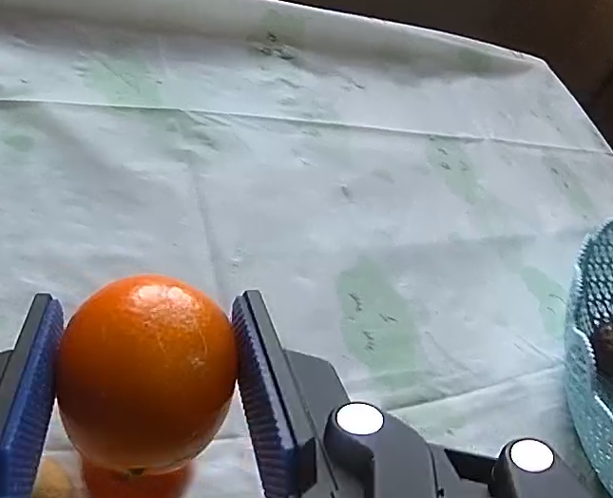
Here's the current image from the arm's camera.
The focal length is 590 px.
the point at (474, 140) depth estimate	443 mm
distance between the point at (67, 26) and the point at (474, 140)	312 mm
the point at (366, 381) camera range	271 mm
